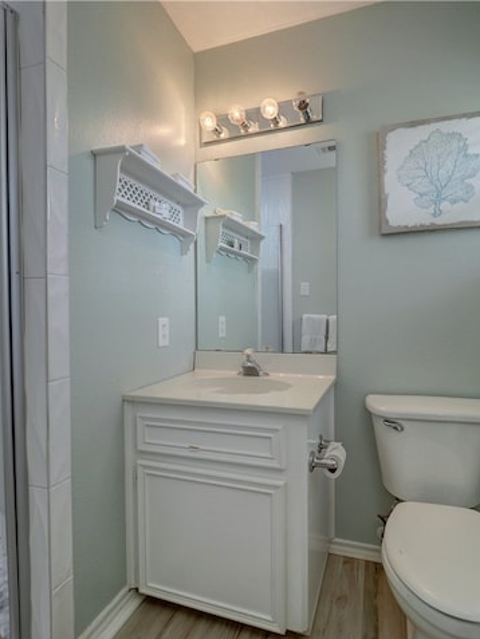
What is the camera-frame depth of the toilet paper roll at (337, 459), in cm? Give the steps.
Opposite edges: (339, 441), (330, 478)
True size parallel to the image plane ≈ 13.3 cm
Size in pixels = √((339 - 330)² + (478 - 441)²) = 38 px
Focal length ≈ 340 px
Depth = focal length × true size / size in pixels = 340 × 13.3 / 38 = 119.0 cm
